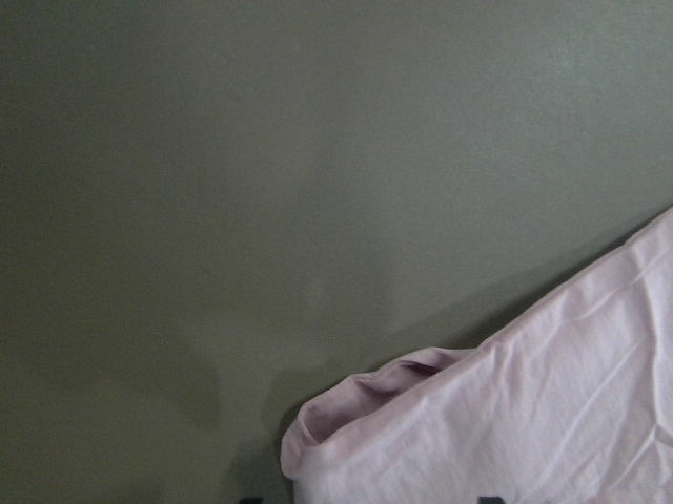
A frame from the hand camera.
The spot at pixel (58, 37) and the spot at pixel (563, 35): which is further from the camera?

The spot at pixel (563, 35).

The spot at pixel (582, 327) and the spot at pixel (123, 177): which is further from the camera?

The spot at pixel (582, 327).

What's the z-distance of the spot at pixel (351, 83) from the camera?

194mm.

